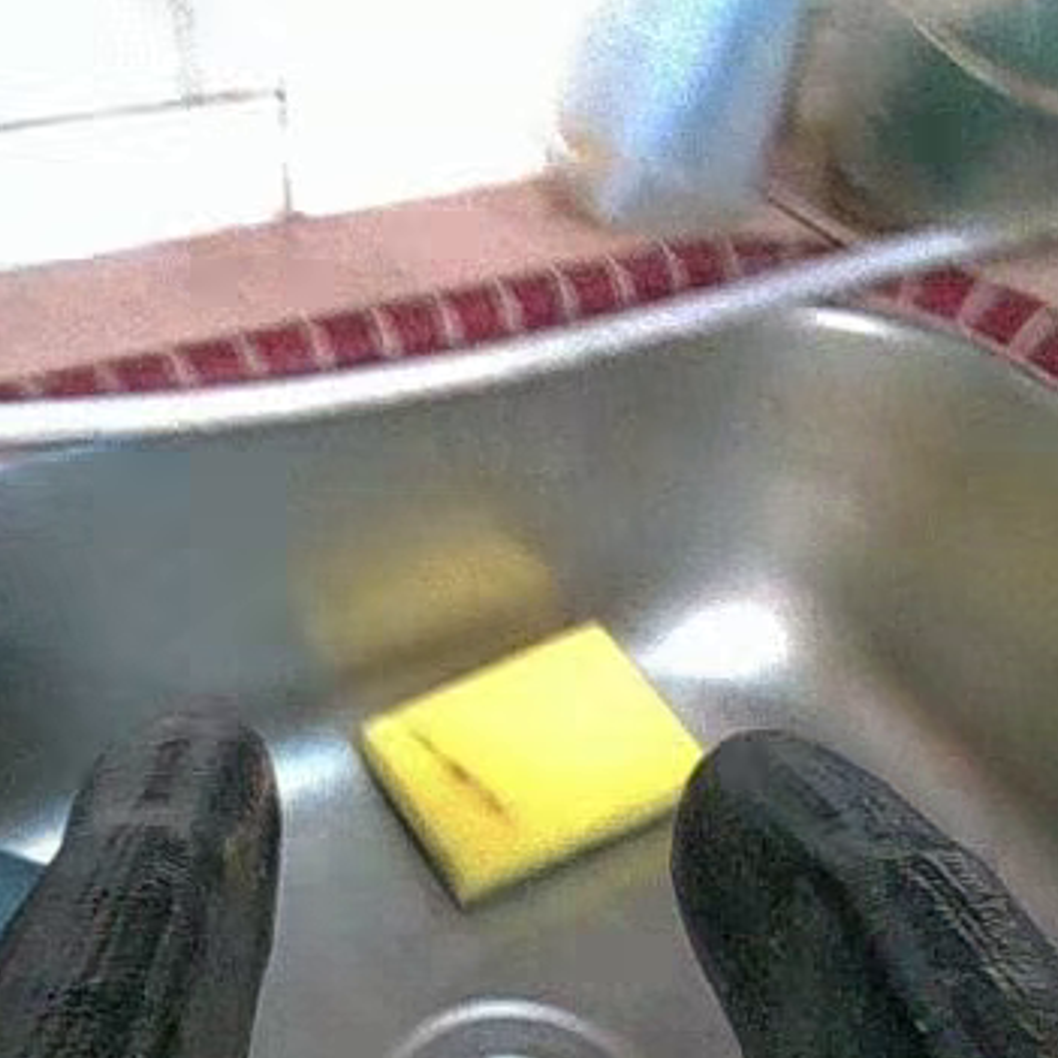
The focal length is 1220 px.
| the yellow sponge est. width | 7cm |
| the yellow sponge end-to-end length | 10cm |
